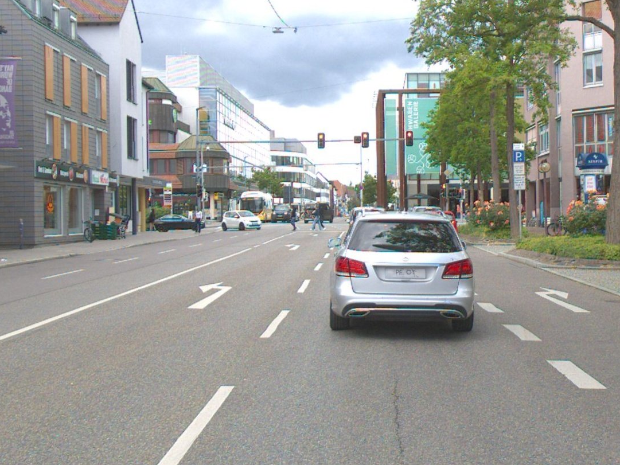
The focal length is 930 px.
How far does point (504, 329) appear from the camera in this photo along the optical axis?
38.5 feet

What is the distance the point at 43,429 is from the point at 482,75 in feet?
114

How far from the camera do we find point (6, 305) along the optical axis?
1540cm

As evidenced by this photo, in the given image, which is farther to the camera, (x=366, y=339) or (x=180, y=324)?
(x=180, y=324)

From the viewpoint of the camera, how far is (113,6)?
180ft

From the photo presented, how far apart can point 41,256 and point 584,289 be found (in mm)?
21162

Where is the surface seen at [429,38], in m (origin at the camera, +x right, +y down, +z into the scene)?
(6.43, -9.92, 49.20)

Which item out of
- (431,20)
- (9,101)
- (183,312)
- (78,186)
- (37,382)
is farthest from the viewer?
(431,20)

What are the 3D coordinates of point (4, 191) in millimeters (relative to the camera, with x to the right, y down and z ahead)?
(-12496, -1633, 39376)

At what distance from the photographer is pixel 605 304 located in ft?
49.3

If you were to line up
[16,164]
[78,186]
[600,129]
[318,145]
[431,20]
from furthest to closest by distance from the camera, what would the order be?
1. [318,145]
2. [600,129]
3. [431,20]
4. [78,186]
5. [16,164]

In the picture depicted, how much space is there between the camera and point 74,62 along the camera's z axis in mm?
44546

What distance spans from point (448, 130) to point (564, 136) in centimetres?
1073

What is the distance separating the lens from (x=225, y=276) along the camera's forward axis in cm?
2120

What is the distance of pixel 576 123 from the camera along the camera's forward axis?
5767 cm

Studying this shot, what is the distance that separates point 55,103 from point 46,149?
244cm

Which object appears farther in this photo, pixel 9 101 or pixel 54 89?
pixel 54 89

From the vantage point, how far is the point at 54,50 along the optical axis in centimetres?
4166

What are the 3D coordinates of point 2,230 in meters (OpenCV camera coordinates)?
(-12.61, -0.09, 39.43)

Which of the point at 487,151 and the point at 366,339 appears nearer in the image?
the point at 366,339

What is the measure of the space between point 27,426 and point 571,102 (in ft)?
181

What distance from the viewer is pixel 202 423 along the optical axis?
6.77 m

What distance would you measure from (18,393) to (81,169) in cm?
3872
